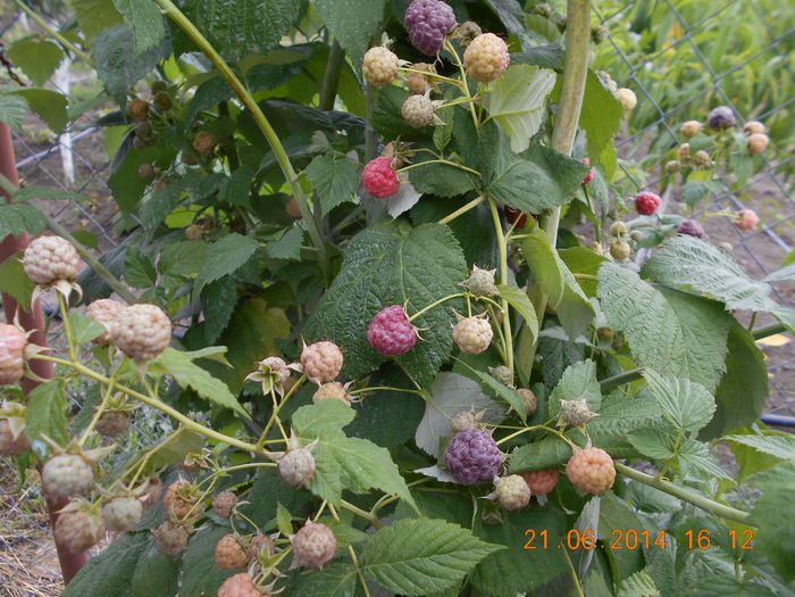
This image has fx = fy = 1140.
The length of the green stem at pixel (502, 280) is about 2.3 inches.
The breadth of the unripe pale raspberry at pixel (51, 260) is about 0.6 inches.
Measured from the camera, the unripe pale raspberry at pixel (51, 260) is 12.1 inches away.
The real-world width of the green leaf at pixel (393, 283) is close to 2.4 inches.
